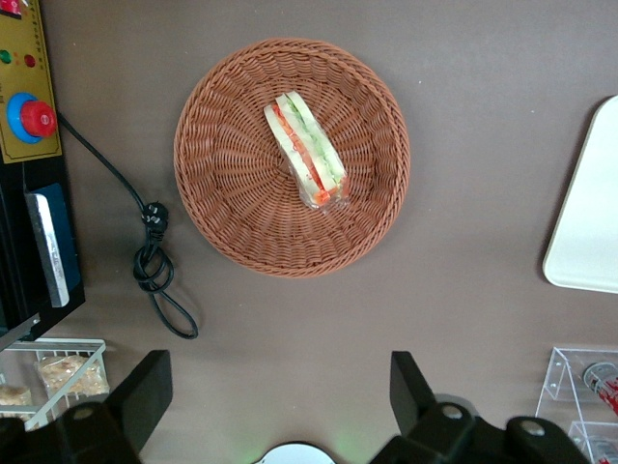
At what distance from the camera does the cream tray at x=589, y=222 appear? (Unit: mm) approximately 513 mm
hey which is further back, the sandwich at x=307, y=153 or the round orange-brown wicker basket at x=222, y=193 the round orange-brown wicker basket
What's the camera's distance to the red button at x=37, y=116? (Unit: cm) approximately 44 cm
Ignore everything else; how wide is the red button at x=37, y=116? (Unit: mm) approximately 40 mm
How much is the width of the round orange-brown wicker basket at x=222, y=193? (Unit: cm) approximately 29 cm
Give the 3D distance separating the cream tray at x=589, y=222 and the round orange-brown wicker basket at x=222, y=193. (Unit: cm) approximately 51 cm
